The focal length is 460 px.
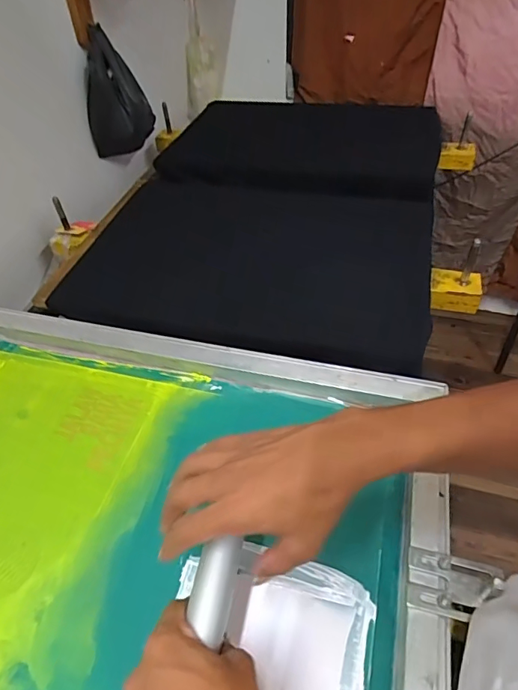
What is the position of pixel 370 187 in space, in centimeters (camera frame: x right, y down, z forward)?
(21.9, -30.8, 89.7)

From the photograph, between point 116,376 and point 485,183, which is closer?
point 116,376

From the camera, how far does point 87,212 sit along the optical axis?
1138mm

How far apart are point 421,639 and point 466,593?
0.057 m

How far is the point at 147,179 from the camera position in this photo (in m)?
1.007

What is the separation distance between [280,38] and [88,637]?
5.005 feet

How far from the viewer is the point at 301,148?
4.232ft

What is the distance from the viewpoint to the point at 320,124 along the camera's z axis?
1.236m

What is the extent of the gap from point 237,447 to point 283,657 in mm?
201

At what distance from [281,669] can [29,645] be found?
0.223 m

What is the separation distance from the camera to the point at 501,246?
1571mm

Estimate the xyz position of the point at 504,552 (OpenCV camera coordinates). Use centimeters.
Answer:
(65.6, 55.6, 122.8)

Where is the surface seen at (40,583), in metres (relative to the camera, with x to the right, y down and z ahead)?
(-0.209, 0.228, 0.439)

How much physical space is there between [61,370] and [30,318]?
0.103m

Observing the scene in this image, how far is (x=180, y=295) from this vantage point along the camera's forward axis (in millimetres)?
681

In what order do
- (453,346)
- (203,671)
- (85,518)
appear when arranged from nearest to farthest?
(203,671) < (85,518) < (453,346)

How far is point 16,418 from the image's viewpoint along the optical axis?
1.880ft

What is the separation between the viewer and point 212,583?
31.5 cm

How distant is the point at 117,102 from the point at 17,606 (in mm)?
973

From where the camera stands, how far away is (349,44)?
48.02 inches

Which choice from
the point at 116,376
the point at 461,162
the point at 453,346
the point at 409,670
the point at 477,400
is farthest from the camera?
the point at 453,346

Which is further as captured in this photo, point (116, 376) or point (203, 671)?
point (116, 376)

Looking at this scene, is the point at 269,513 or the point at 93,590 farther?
the point at 93,590
